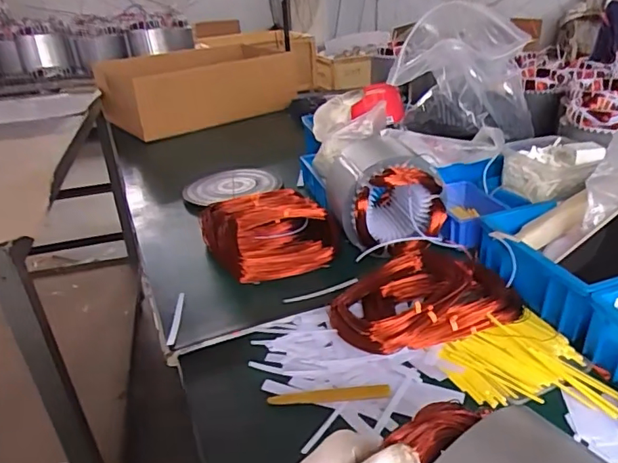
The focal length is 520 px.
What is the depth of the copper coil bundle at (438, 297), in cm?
65.8
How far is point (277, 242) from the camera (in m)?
0.781
